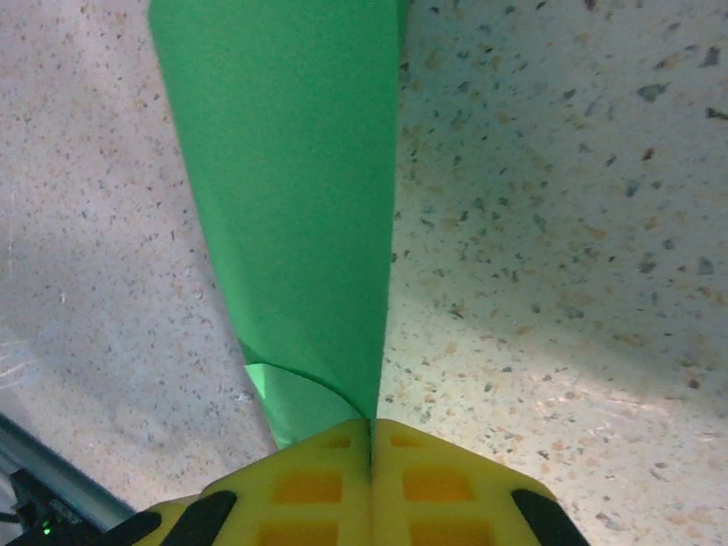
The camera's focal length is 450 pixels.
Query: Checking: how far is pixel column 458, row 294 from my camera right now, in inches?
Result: About 4.7 inches.
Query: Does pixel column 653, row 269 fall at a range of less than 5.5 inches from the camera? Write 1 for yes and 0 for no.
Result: 1
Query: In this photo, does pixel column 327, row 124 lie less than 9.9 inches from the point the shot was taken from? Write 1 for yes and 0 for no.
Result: 1
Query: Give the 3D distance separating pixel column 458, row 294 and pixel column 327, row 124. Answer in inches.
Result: My estimate is 2.3 inches.
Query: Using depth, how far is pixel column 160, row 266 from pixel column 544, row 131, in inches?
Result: About 6.5 inches apart.
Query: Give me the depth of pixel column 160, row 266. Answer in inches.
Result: Depth: 7.7 inches.
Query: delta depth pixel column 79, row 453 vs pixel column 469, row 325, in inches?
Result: Depth difference is 7.7 inches.
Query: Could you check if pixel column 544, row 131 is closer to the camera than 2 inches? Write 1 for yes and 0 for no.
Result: 0
